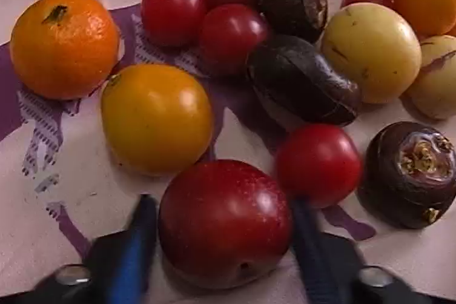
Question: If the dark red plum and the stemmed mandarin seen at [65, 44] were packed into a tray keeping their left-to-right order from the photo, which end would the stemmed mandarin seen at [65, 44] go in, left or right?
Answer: left

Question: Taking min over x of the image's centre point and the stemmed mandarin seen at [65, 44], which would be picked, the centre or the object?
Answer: the object

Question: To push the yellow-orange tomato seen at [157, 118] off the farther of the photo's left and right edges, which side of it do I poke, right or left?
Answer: left

